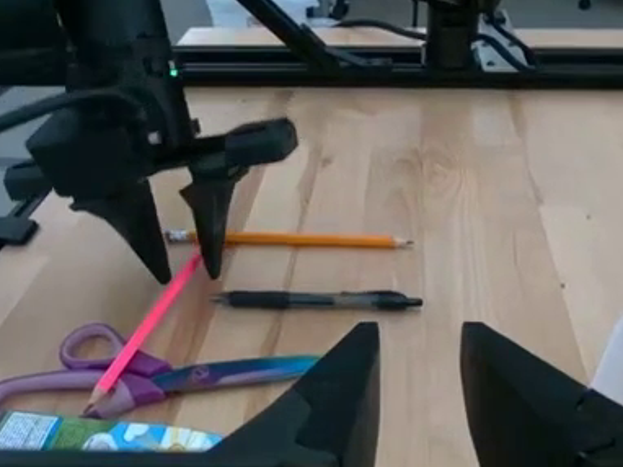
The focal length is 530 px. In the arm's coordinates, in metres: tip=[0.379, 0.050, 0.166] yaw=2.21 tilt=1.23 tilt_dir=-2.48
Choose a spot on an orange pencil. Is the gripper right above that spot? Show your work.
Orange pencil: at (240, 239)
Spot straight below the gripper: below the image
Offset right in the image ≈ -0.114 m
Offset up in the image ≈ 0.241 m
Image right, in the arm's axes = (cos(yaw), sin(yaw)) = (cos(2.21), sin(2.21)) = (-0.597, 0.803)
Image up, in the arm's axes = (-sin(yaw), cos(yaw)) = (-0.803, -0.597)
Move = offset right × image right + offset up × image up = -0.114 × (-0.597, 0.803) + 0.241 × (-0.803, -0.597) = (-0.125, -0.235) m
Goal = tip + move = (0.379, 0.050) + (-0.125, -0.235) = (0.254, -0.185) m
Length of the move = √((-0.125)² + (-0.235)²) = 0.266 m
Lined up (within 0.02 m)? 0.266 ≥ 0.02, so no
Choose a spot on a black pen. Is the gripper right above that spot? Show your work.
Black pen: at (269, 299)
Spot straight below the gripper: below the image
Offset right in the image ≈ -0.082 m
Offset up in the image ≈ 0.176 m
Image right, in the arm's axes = (cos(yaw), sin(yaw)) = (cos(2.21), sin(2.21)) = (-0.597, 0.803)
Image up, in the arm's axes = (-sin(yaw), cos(yaw)) = (-0.803, -0.597)
Move = offset right × image right + offset up × image up = -0.082 × (-0.597, 0.803) + 0.176 × (-0.803, -0.597) = (-0.092, -0.171) m
Goal = tip + move = (0.379, 0.050) + (-0.092, -0.171) = (0.287, -0.121) m
Length of the move = √((-0.092)² + (-0.171)²) = 0.194 m
Lined up (within 0.02 m)? 0.194 ≥ 0.02, so no
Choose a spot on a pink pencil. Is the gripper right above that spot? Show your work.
Pink pencil: at (178, 283)
Spot straight below the gripper: below the image
Offset right in the image ≈ -0.149 m
Offset up in the image ≈ 0.195 m
Image right, in the arm's axes = (cos(yaw), sin(yaw)) = (cos(2.21), sin(2.21)) = (-0.597, 0.803)
Image up, in the arm's axes = (-sin(yaw), cos(yaw)) = (-0.803, -0.597)
Move = offset right × image right + offset up × image up = -0.149 × (-0.597, 0.803) + 0.195 × (-0.803, -0.597) = (-0.068, -0.236) m
Goal = tip + move = (0.379, 0.050) + (-0.068, -0.236) = (0.311, -0.186) m
Length of the move = √((-0.068)² + (-0.236)²) = 0.246 m
Lined up (within 0.02 m)? 0.246 ≥ 0.02, so no
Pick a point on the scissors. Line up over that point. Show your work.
Scissors: at (149, 379)
Spot straight below the gripper: below the image
Offset right in the image ≈ -0.144 m
Offset up in the image ≈ 0.112 m
Image right, in the arm's axes = (cos(yaw), sin(yaw)) = (cos(2.21), sin(2.21)) = (-0.597, 0.803)
Image up, in the arm's axes = (-sin(yaw), cos(yaw)) = (-0.803, -0.597)
Move = offset right × image right + offset up × image up = -0.144 × (-0.597, 0.803) + 0.112 × (-0.803, -0.597) = (-0.004, -0.182) m
Goal = tip + move = (0.379, 0.050) + (-0.004, -0.182) = (0.375, -0.132) m
Length of the move = √((-0.004)² + (-0.182)²) = 0.182 m
Lined up already (within 0.02 m)? 0.182 ≥ 0.02, so no
